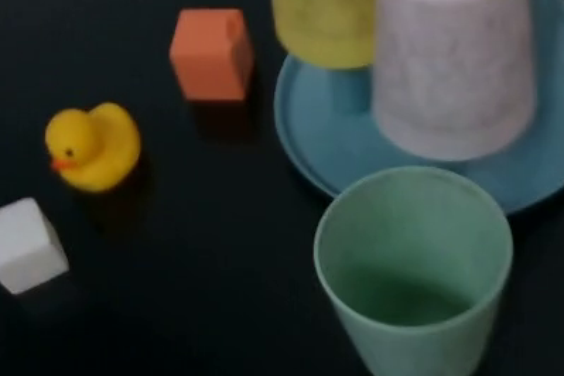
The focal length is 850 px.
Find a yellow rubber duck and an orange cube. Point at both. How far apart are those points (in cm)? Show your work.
Yellow rubber duck: pixel (94, 147), depth ≈ 46.9 cm
Orange cube: pixel (212, 60), depth ≈ 49.1 cm
Gap in the image plane ≈ 8.2 cm
Depth gap = 49.1 - 46.9 = 2.2 cm
Distance = √(gap in the image plane² + depth gap²) = √(8.2² + 2.2²) = 8.5 cm
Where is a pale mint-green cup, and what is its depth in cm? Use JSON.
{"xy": [399, 303], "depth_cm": 41.8}
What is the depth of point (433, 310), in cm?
42.0
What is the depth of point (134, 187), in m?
0.48
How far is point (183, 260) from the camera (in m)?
0.45
